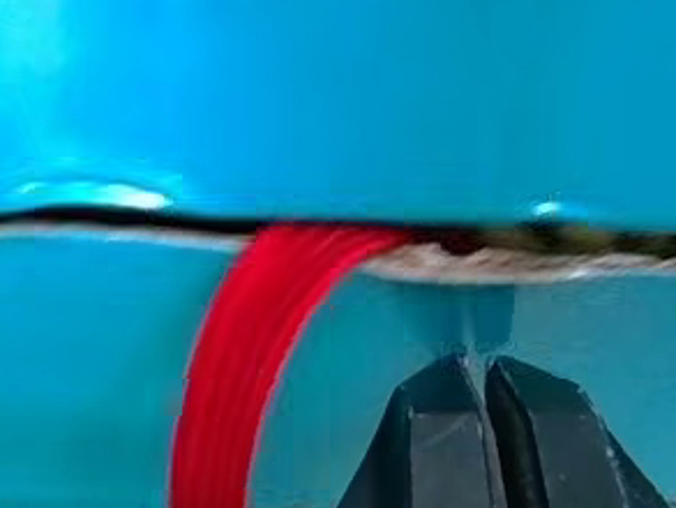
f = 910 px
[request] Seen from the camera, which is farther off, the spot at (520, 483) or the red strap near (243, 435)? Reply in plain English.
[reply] the red strap near (243, 435)
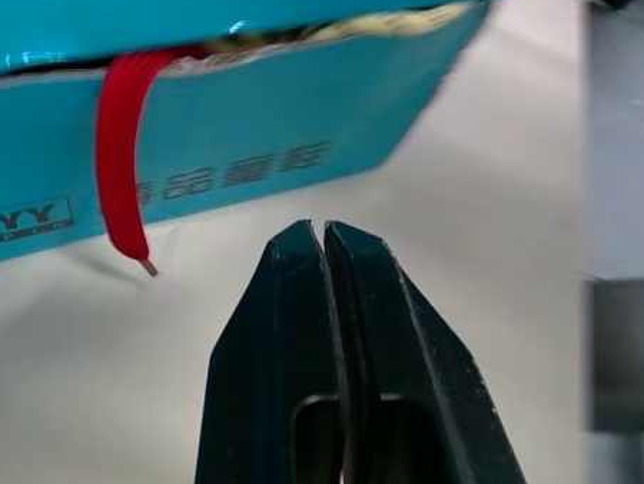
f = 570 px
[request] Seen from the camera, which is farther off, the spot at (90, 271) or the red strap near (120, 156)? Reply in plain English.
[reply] the spot at (90, 271)
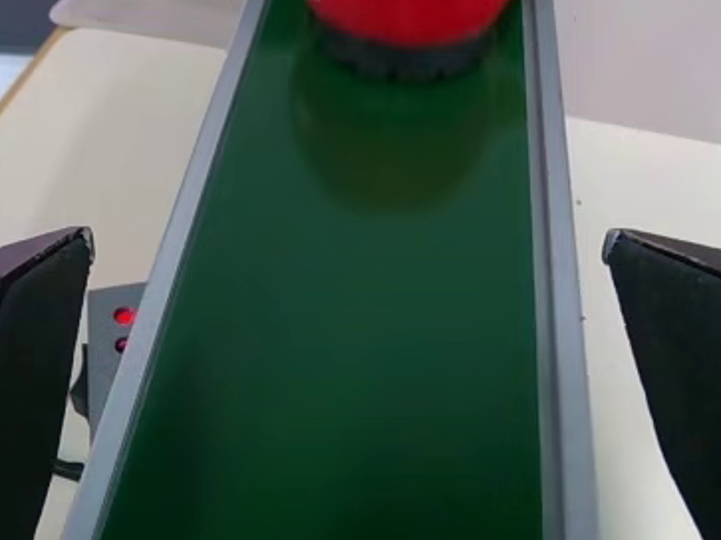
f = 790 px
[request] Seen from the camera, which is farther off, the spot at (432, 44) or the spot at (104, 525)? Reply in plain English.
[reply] the spot at (432, 44)
